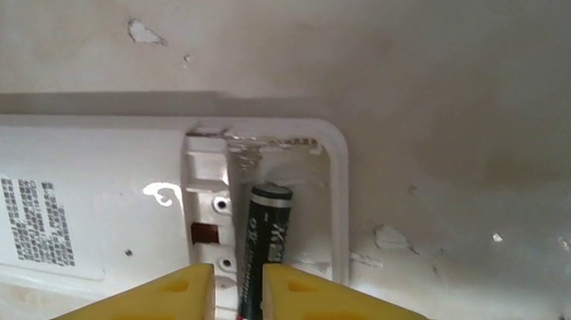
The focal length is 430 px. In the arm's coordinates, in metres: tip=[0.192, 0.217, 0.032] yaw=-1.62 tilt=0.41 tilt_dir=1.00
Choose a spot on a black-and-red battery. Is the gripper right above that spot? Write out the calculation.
Black-and-red battery: at (271, 200)
Where the gripper would land: (254, 259)
Error right in the picture ≈ 0.004 m
Error up in the picture ≈ 0.015 m
Picture right, in the arm's axes = (cos(yaw), sin(yaw)) = (cos(-1.62), sin(-1.62)) = (-0.049, -0.999)
Picture up, in the arm's axes = (-sin(yaw), cos(yaw)) = (0.999, -0.049)
Move = error right × picture right + error up × picture up = 0.004 × (-0.049, -0.999) + 0.015 × (0.999, -0.049) = (0.015, -0.005) m
Target = tip + move = (0.192, 0.217) + (0.015, -0.005) = (0.207, 0.212) m
Length of the move = √(0.015² + (-0.005)²) = 0.016 m
Lined up (within 0.02 m)? 0.016 < 0.02, so yes
